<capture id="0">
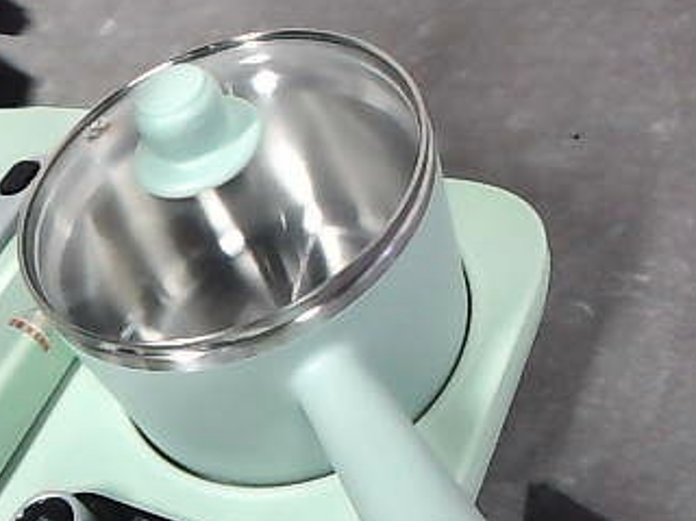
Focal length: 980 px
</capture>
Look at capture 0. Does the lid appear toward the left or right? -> Left
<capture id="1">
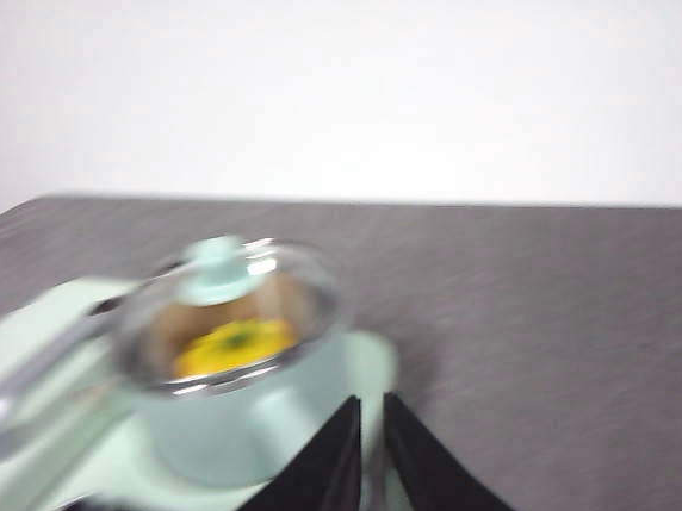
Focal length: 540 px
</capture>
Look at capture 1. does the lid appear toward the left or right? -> Left
